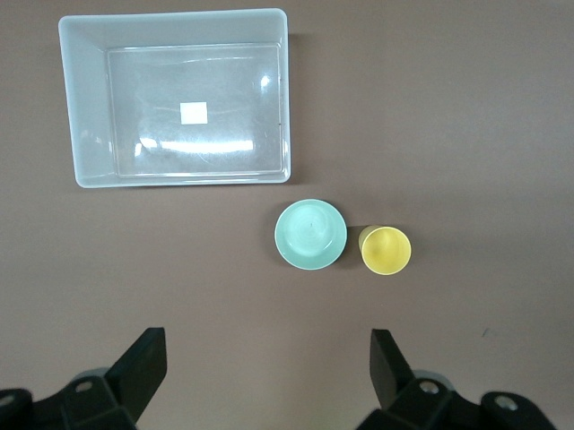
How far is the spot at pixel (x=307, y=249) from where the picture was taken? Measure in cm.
Its depth is about 62.5 centimetres.

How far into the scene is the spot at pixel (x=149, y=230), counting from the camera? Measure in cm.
62.3 centimetres.

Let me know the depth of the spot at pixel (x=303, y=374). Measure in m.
0.660 metres from the camera.

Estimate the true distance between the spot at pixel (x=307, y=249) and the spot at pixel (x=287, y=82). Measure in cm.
Around 28.4 centimetres, point to point.

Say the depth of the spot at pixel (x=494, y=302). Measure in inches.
It's roughly 25.1 inches from the lens.

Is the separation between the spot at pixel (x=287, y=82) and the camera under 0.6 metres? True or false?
True.

